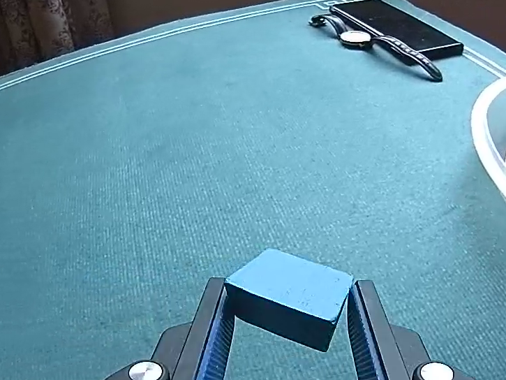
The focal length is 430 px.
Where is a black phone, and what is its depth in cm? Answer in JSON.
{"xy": [398, 26], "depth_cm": 43.2}
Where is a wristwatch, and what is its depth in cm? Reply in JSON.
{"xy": [356, 39], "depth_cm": 41.4}
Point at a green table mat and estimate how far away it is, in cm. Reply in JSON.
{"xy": [77, 194], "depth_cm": 27.2}
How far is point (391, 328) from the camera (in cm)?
9.5
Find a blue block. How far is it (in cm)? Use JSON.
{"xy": [289, 295], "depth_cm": 10.6}
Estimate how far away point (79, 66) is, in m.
0.437
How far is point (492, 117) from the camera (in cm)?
26.9
